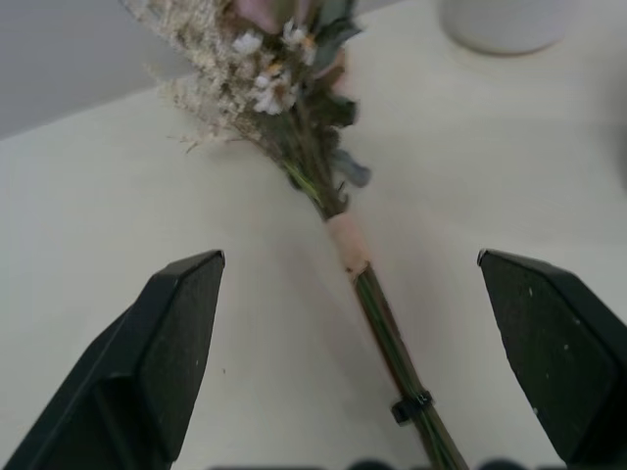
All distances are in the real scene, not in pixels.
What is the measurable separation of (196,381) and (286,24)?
148 mm

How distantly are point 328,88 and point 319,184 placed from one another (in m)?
0.05

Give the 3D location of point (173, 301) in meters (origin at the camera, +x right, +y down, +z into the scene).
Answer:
(-0.026, 0.012, 0.072)

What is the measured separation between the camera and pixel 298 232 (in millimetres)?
219

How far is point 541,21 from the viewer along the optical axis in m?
0.23

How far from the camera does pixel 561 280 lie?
0.245 ft

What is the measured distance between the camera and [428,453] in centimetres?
16.0

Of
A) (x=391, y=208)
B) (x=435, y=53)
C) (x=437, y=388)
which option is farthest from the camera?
(x=435, y=53)

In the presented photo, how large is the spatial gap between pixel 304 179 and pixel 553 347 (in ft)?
0.46

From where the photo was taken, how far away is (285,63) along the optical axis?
6.73 inches

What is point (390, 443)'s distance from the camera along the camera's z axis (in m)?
0.17

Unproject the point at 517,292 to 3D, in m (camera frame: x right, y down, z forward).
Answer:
(0.045, 0.012, 0.086)

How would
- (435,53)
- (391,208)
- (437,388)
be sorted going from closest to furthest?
(437,388)
(391,208)
(435,53)

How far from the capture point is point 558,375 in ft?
0.24

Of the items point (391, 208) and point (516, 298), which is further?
point (391, 208)

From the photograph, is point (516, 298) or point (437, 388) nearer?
point (516, 298)

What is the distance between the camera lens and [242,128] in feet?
0.69

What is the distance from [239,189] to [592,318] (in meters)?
0.20

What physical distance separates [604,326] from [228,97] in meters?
0.18

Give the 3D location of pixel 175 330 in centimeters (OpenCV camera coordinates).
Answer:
(-2.5, 1.7, 7.1)

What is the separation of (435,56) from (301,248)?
17.2 cm

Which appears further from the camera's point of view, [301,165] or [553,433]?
[301,165]

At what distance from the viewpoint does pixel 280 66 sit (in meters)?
0.17
